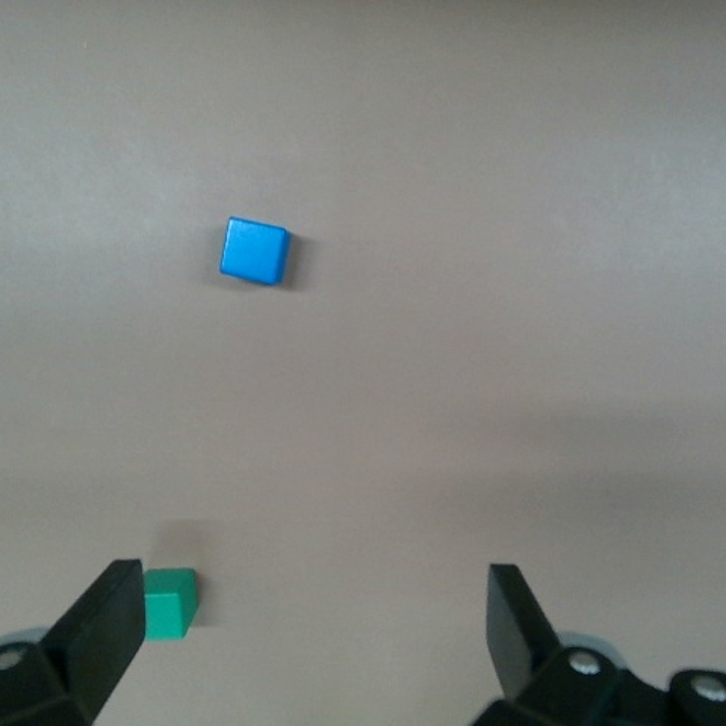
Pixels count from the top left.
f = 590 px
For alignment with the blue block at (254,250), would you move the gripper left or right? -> left
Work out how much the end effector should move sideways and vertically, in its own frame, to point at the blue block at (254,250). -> 0.078 m left, then 0.119 m up
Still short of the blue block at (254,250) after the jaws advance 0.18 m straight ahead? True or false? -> true
